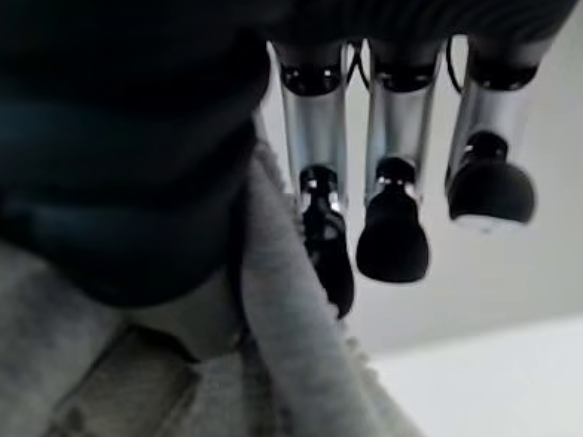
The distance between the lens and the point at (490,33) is 0.083 meters.
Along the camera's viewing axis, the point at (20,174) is 0.067 meters out.
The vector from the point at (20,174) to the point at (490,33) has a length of 0.077 meters.
